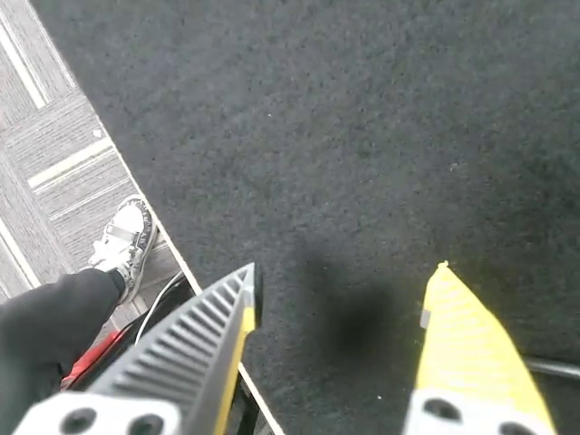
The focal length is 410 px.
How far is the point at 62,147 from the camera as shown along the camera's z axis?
3.419 ft

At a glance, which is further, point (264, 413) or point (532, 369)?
point (264, 413)

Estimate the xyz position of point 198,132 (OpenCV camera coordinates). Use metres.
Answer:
(-0.031, -0.030, 0.155)

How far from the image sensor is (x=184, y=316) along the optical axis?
0.102m

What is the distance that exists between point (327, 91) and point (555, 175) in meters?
0.083

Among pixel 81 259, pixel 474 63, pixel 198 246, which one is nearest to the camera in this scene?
pixel 474 63

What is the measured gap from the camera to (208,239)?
0.166m

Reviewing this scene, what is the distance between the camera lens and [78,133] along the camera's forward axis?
1028mm

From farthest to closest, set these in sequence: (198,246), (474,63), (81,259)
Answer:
1. (81,259)
2. (198,246)
3. (474,63)

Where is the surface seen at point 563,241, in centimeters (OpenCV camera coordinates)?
(10.0, 1.0, 14.6)

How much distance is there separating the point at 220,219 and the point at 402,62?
87 mm

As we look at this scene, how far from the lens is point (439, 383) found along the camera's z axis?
84 mm

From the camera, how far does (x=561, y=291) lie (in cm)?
15.0

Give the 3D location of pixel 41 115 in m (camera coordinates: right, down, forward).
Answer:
(-0.595, -0.242, 1.027)

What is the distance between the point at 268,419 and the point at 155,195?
0.359ft

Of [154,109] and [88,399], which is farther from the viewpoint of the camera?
[154,109]

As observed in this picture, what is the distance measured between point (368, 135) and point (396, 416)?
0.384ft

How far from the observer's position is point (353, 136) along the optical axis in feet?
0.484

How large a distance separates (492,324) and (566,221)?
69 millimetres

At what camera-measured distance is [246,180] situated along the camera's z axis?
157 millimetres

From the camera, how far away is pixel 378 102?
0.143 metres

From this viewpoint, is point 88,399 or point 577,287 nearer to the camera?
point 88,399

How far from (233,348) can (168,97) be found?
0.097 m
